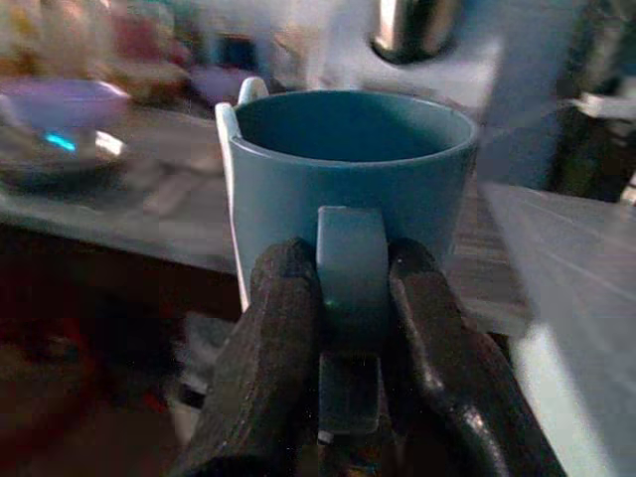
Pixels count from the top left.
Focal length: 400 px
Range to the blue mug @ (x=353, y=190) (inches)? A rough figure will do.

3 in.

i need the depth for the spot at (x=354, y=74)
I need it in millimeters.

682 mm.

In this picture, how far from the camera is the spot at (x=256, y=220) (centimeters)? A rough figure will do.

10 cm.

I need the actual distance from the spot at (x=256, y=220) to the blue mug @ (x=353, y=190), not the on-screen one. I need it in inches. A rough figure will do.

1 in.

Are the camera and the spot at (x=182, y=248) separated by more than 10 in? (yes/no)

Yes.

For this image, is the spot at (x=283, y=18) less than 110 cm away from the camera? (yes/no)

Yes.

